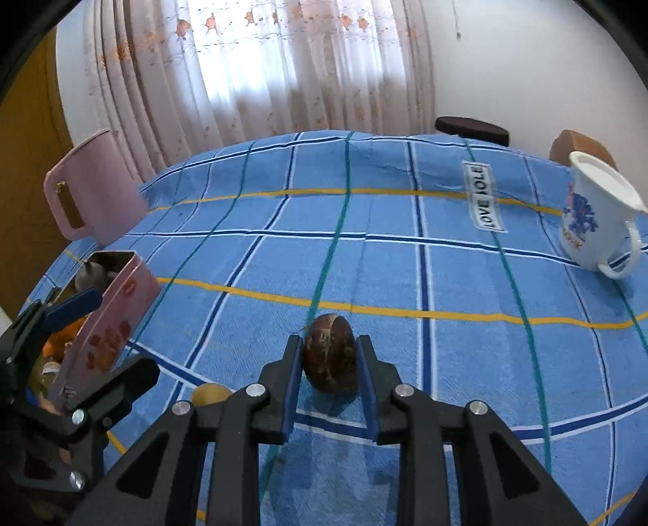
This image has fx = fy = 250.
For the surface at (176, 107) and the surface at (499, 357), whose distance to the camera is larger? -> The surface at (176, 107)
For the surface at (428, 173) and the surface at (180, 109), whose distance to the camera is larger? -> The surface at (180, 109)
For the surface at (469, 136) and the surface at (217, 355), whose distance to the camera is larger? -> The surface at (469, 136)
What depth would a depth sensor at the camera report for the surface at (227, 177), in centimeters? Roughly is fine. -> About 34 cm
